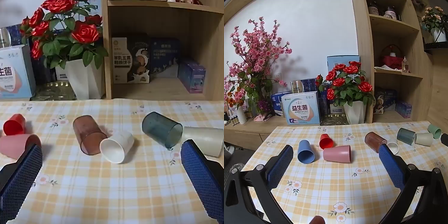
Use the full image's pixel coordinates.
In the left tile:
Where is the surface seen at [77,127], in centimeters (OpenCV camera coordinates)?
(-8.7, 3.9, 46.4)

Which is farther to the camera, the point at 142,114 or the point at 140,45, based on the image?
the point at 140,45

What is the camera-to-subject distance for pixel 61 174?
400mm

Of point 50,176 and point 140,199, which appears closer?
point 140,199

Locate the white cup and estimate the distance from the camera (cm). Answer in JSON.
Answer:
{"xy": [116, 147], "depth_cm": 43.3}

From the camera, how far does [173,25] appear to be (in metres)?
0.837

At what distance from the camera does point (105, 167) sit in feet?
1.372

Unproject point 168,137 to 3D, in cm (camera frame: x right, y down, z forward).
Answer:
(13.7, 6.3, 43.3)

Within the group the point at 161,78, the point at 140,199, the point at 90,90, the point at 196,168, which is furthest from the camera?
the point at 161,78

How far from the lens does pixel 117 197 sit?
34.6cm

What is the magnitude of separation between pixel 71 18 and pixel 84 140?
0.351 metres

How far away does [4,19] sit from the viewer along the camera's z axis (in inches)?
33.54

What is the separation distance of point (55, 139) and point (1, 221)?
465 millimetres

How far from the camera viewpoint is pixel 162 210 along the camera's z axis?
311 millimetres

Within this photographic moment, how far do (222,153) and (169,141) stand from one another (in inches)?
6.14

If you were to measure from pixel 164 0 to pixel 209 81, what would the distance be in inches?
15.19

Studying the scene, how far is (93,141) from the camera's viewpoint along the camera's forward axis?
0.432 metres

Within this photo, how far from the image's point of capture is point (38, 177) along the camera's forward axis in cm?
38.8
